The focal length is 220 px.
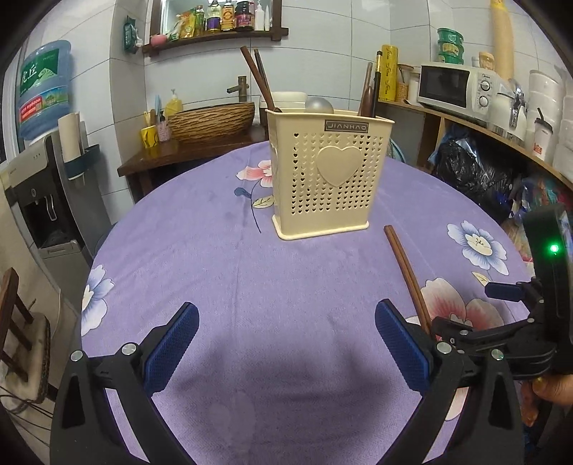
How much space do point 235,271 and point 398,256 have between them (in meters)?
0.197

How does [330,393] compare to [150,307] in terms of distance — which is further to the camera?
[150,307]

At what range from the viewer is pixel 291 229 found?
274 millimetres

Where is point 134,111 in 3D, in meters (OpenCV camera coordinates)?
(-0.728, -0.611, 0.722)

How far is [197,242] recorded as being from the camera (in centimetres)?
27.1

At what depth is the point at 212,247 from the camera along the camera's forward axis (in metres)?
0.264

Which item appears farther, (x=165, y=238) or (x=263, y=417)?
(x=165, y=238)

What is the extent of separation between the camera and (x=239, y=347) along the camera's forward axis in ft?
0.542

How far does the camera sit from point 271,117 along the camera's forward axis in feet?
0.653

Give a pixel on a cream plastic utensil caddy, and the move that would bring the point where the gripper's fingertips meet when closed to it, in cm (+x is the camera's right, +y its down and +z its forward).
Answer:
(328, 172), offset (4.5, -10.9, 10.1)

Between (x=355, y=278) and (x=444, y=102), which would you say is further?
(x=444, y=102)

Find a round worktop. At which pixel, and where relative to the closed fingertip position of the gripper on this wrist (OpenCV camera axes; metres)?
(222, 286), offset (-0.066, 0.013, 0.086)

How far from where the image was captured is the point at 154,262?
240 mm

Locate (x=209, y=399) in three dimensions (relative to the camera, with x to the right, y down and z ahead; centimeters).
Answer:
(-5.9, 12.1, 12.6)

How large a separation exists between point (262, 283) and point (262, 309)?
0.103ft

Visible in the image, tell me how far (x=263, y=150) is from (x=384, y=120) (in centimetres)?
39.9

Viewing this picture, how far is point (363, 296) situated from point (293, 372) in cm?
10.5

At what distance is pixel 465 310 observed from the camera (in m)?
0.182

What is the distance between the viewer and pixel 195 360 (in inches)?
5.97
